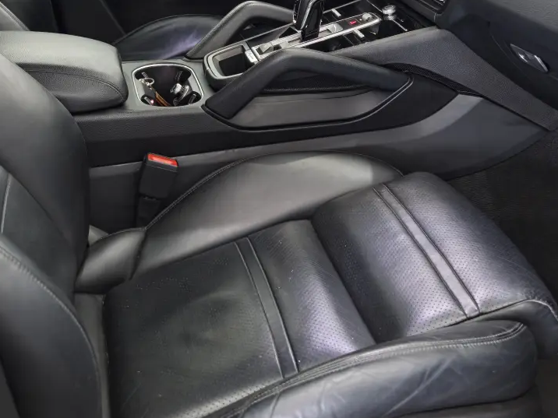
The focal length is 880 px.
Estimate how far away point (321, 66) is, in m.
1.32
